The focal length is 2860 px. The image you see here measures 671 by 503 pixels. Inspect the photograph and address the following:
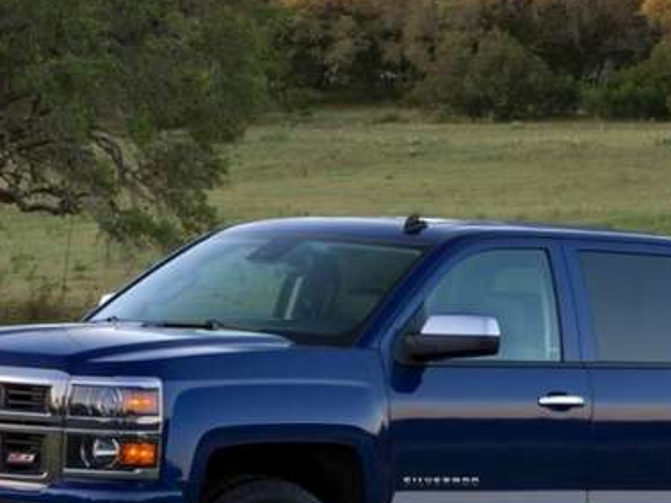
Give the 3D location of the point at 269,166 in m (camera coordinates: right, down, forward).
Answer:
(-1.84, -2.38, 79.88)

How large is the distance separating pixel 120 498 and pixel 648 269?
2.82m

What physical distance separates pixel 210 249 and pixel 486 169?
63498 mm

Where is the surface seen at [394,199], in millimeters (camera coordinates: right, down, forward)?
(1400, -1229, 68172)

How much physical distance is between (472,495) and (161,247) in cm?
3179

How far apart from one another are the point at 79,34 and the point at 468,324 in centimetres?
3017

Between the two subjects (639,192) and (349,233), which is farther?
(639,192)

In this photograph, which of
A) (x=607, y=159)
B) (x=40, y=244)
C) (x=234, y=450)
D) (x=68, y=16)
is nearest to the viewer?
(x=234, y=450)

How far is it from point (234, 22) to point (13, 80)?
4.53 meters

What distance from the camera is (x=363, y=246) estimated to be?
11.7 m

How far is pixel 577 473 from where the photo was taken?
11459 mm

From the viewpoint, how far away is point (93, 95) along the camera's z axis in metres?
40.5

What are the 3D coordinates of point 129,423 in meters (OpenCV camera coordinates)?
(-0.75, 0.63, 10.37)

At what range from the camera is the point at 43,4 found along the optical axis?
4017 cm

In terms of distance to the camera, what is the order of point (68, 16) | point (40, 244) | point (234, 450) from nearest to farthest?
point (234, 450)
point (68, 16)
point (40, 244)

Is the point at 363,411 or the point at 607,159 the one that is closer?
the point at 363,411

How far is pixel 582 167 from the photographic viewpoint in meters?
75.4

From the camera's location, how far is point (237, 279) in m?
11.8

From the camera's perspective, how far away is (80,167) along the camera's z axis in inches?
1610

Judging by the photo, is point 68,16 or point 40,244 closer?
point 68,16

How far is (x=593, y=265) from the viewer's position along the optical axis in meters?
11.9

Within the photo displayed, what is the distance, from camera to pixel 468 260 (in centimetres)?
1152

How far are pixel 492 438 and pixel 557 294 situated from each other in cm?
80
